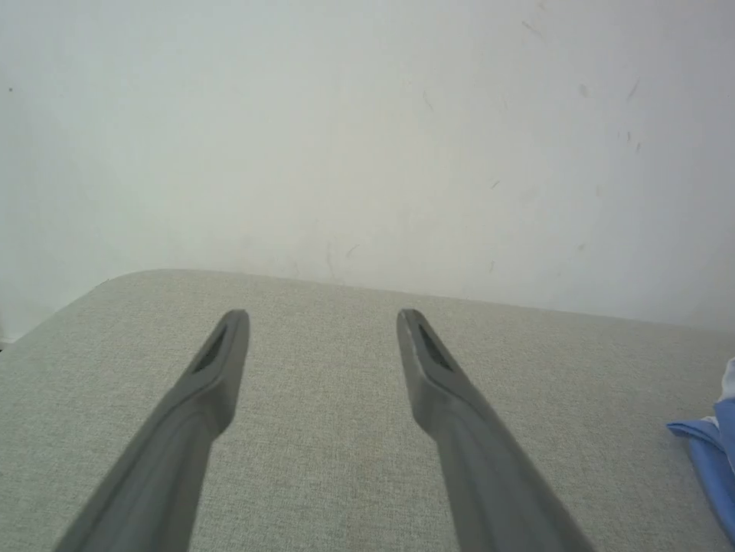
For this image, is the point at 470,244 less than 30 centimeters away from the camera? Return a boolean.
false
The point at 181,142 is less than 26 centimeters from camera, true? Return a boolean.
false
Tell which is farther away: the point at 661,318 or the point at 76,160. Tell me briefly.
The point at 661,318 sits farther back.
